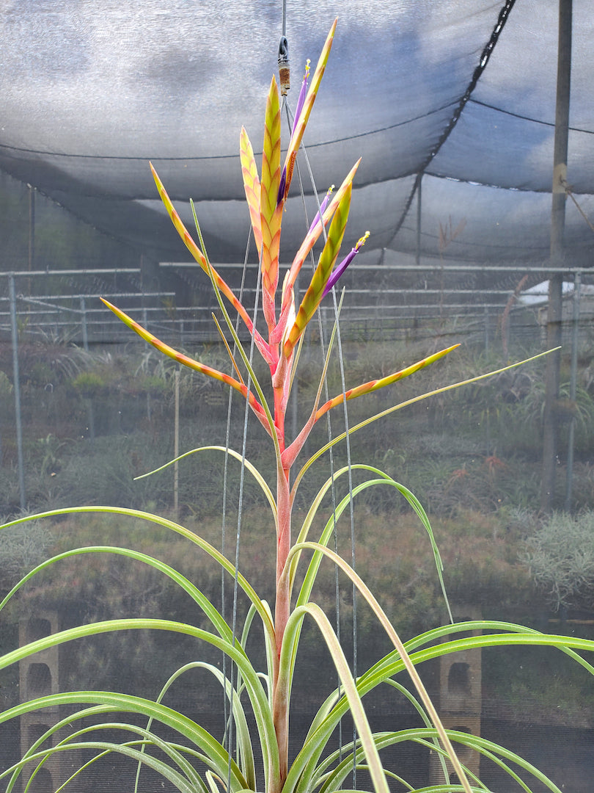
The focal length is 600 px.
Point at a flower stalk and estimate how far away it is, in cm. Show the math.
Location: (281, 331)
Opposite edges: (276, 792), (331, 31)
Span in the image = √((331 - 276)² + (792 - 31)²) = 763 px
Real span ≈ 46.3 cm
Depth = focal length · real span / span in the image = 600 · 46.3 / 763 = 36.4 cm
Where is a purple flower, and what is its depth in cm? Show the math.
Location: (301, 96)
Opposite edges: (291, 135), (309, 59)
Span in the image = √((309 - 291)² + (135 - 59)²) = 78 px
Real span ≈ 4.5 cm
Depth = focal length · real span / span in the image = 600 · 4.5 / 78 = 34.6 cm
